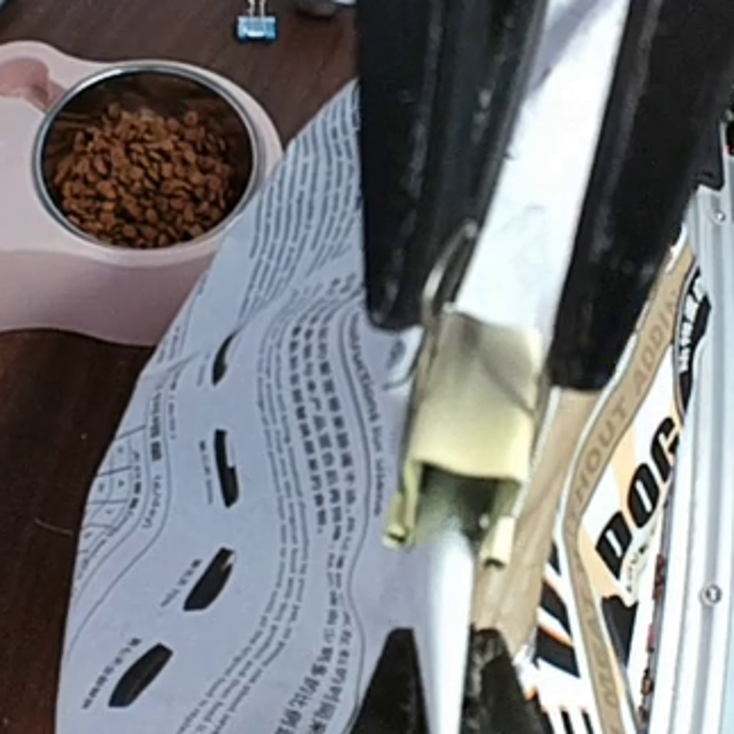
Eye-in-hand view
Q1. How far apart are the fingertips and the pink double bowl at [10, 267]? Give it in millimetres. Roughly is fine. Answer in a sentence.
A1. From the fingertips, the distance to the pink double bowl at [10, 267] comes to 298 mm.

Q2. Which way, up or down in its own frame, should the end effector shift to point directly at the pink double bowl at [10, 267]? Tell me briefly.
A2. It's down in the gripper's frame.

